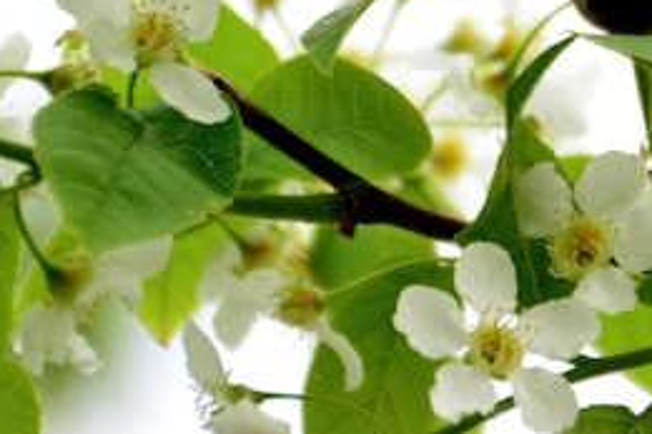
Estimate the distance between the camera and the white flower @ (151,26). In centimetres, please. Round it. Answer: 22 centimeters
